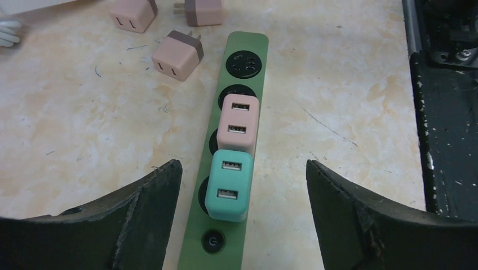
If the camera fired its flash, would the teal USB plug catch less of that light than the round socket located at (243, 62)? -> no
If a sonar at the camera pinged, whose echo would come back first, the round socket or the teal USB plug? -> the teal USB plug
